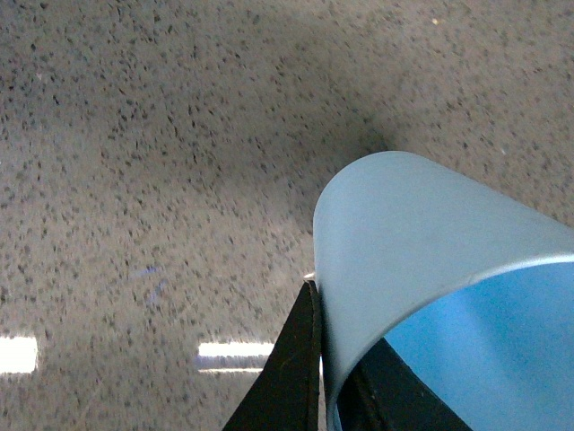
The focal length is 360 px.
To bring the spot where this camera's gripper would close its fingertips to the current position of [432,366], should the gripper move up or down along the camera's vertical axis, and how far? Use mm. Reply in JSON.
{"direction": "down", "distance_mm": 30}

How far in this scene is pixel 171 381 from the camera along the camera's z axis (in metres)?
0.167

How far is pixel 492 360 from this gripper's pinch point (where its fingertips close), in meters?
0.067

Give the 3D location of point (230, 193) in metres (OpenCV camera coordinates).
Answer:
(-0.025, -0.012, 0.160)

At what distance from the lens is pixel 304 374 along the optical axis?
2.58 inches

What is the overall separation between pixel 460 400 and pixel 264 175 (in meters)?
0.114

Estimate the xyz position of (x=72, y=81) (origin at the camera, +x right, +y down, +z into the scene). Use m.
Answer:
(-0.086, -0.056, 0.143)

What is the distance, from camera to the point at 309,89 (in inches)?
6.36

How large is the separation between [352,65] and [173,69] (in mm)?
80

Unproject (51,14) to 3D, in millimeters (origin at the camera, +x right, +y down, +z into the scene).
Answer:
(-92, -80, 139)

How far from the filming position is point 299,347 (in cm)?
7.2

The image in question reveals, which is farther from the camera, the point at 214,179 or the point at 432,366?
the point at 214,179

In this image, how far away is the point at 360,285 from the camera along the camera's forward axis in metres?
0.077

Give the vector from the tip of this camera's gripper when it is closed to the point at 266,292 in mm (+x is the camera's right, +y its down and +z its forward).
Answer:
(-18, 13, 68)

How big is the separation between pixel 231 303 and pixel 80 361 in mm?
71

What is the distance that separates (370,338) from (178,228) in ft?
0.372

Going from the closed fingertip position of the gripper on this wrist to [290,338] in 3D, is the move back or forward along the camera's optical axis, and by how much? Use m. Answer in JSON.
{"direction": "back", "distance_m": 0.027}

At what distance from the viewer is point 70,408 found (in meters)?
0.160

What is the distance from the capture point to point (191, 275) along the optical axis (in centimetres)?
16.2

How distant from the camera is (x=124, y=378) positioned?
0.533 feet

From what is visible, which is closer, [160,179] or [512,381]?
[512,381]

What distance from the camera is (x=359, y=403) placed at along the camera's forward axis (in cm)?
6.6

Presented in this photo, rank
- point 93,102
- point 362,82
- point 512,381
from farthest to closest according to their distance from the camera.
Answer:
point 362,82 → point 93,102 → point 512,381

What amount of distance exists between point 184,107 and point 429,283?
12.7 centimetres

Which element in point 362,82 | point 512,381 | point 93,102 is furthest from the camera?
point 362,82

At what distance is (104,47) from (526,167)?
0.208m
